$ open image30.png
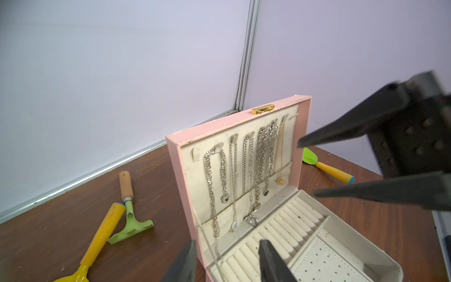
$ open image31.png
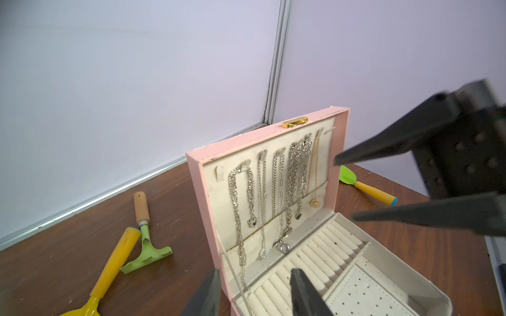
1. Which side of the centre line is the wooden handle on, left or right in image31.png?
left
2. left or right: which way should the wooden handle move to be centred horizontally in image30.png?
right
